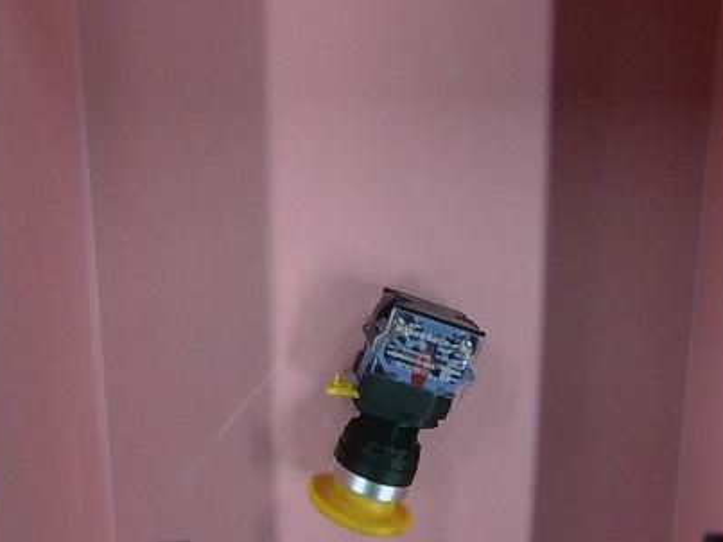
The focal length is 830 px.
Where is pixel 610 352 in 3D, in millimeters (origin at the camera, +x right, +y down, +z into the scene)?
(95, 31, 313)

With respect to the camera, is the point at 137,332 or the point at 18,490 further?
the point at 137,332

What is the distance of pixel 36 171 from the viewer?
0.760 feet

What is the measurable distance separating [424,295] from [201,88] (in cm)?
10.5

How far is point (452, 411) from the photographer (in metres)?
0.312

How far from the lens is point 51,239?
0.243 metres

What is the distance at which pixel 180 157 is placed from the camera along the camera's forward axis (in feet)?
0.913

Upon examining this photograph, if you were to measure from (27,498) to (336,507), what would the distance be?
100 mm

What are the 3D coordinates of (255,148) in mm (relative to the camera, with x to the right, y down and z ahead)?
(-36, -42, 281)

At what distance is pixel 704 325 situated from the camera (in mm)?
310

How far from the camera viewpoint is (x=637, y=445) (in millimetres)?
324

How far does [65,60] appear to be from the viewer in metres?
0.255

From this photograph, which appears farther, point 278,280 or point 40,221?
point 278,280

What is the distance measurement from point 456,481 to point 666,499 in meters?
0.088

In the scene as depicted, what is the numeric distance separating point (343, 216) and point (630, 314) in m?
0.115

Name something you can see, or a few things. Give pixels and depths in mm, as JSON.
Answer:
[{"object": "button", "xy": [399, 406], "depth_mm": 277}, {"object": "pink bin", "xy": [20, 275], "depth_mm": 221}]

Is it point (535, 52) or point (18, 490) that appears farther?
point (535, 52)

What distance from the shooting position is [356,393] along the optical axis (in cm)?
28.2
